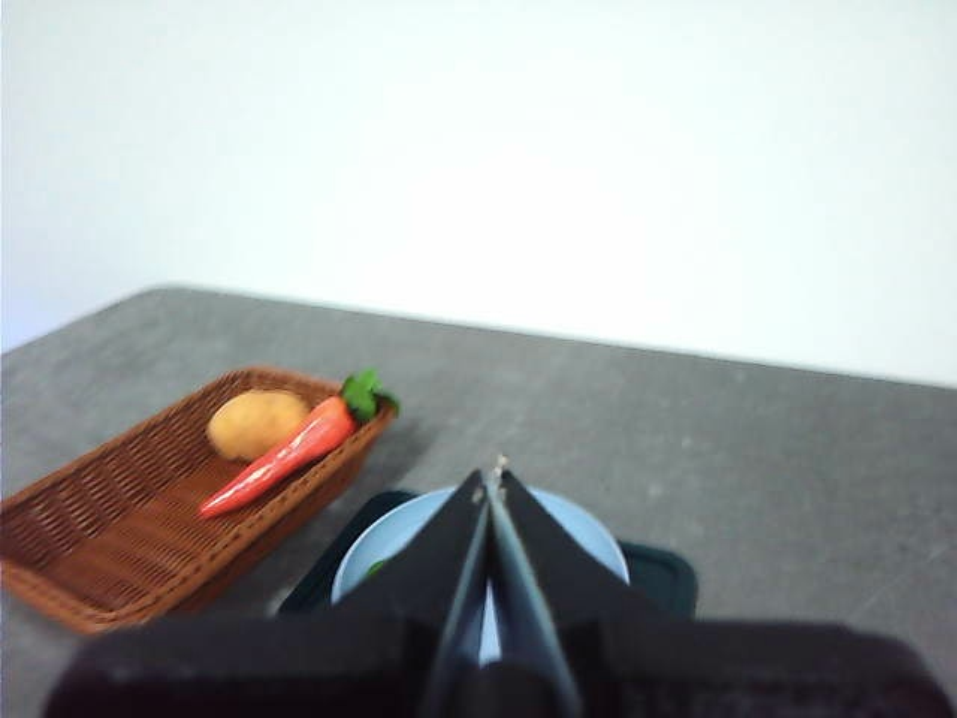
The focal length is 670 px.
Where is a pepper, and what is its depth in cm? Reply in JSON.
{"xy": [344, 412], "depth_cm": 57.5}
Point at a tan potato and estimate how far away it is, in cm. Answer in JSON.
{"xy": [254, 419], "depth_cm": 58.3}
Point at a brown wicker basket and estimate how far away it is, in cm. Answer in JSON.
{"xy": [108, 546], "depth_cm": 52.3}
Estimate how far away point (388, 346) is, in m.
0.856
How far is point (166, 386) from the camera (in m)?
0.777
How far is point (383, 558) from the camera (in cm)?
48.1
